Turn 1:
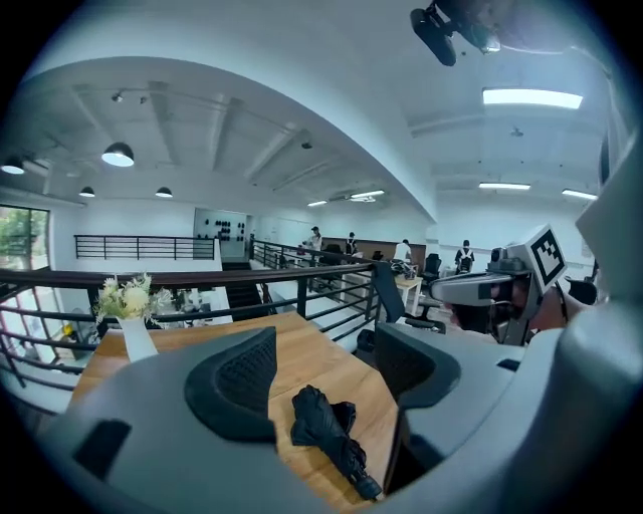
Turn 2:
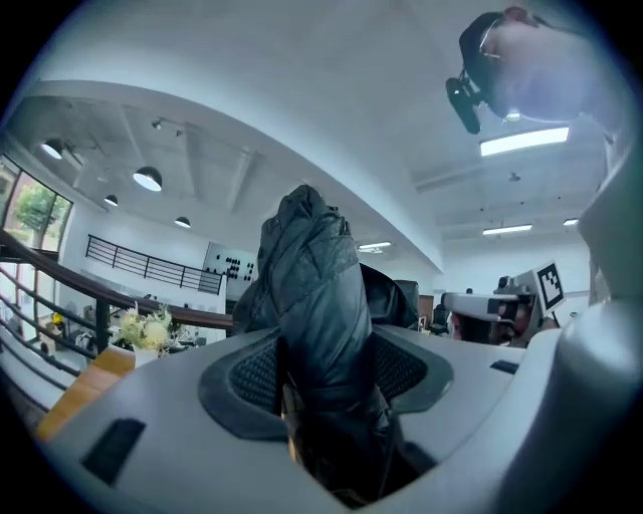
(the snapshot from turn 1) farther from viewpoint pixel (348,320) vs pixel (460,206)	pixel (460,206)
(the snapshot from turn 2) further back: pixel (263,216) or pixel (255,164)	pixel (263,216)
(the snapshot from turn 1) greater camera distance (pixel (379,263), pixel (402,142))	pixel (402,142)
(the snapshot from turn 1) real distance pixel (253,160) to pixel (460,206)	6.8 m
